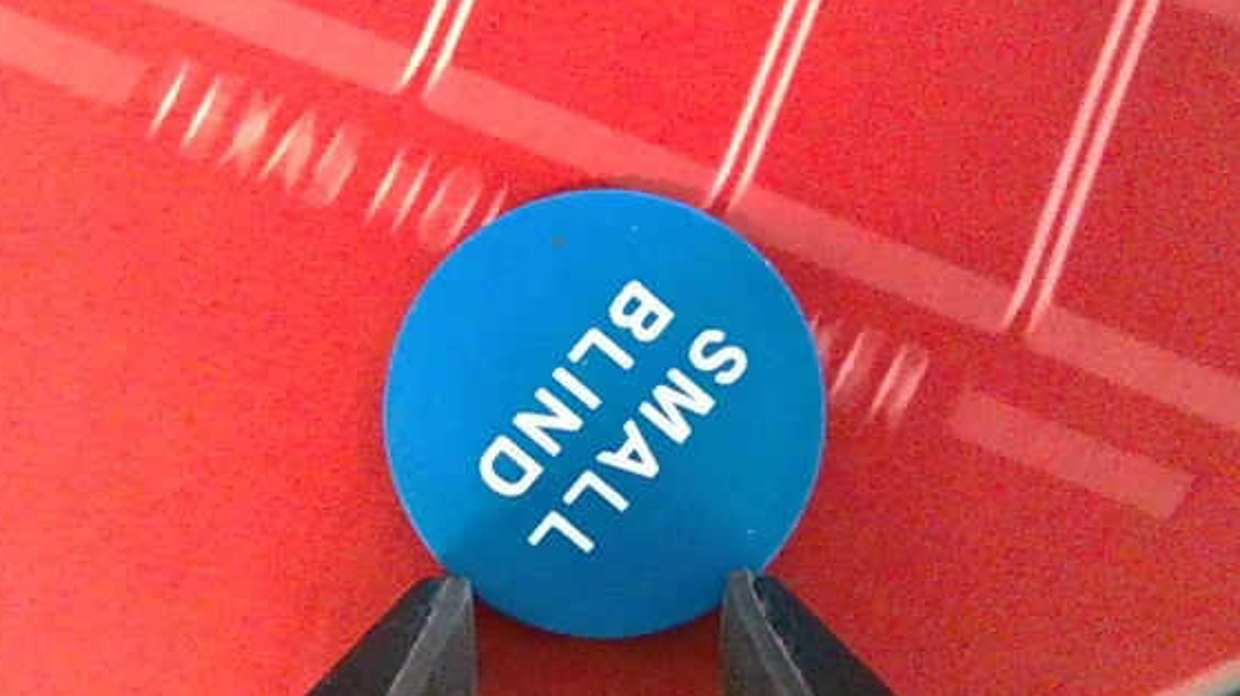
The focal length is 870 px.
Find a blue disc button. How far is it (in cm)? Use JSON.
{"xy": [604, 411], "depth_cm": 9.1}
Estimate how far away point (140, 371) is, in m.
0.097
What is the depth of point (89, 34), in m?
0.097
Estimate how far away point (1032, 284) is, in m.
0.099
